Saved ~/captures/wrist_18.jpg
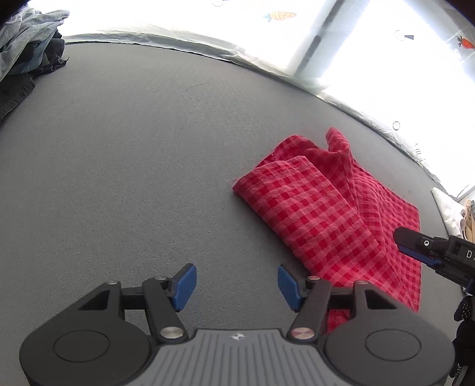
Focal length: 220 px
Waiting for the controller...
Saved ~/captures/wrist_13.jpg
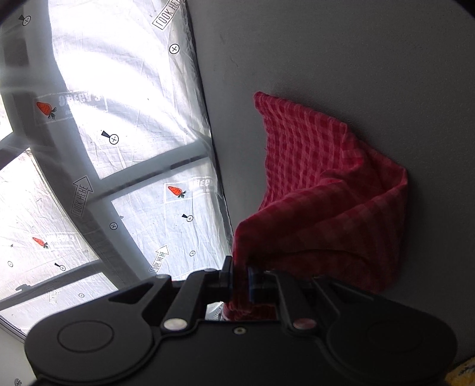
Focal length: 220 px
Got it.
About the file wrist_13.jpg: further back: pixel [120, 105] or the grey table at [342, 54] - Pixel [120, 105].
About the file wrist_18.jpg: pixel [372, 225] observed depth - 25.8 cm.
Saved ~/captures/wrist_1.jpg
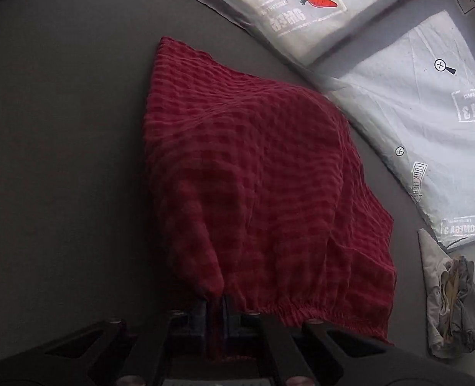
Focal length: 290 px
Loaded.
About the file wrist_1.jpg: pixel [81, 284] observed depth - 18.1 cm.
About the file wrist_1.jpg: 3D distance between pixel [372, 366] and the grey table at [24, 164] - 25.8 cm.
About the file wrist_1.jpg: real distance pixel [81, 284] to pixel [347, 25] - 62.0 cm.
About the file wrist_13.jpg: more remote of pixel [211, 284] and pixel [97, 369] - Pixel [211, 284].
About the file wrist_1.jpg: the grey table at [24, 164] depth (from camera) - 18.8 cm.
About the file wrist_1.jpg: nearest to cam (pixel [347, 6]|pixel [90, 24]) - Pixel [90, 24].
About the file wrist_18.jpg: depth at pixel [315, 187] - 23.8 cm.
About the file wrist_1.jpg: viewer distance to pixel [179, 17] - 42.1 cm.
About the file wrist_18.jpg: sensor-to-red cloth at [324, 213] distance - 21.9 cm.
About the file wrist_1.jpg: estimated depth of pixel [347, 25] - 48.5 cm.
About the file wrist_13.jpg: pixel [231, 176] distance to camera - 62.3 cm.
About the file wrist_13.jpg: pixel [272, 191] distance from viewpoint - 36.7 cm.
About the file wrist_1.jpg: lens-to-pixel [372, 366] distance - 6.0 cm.
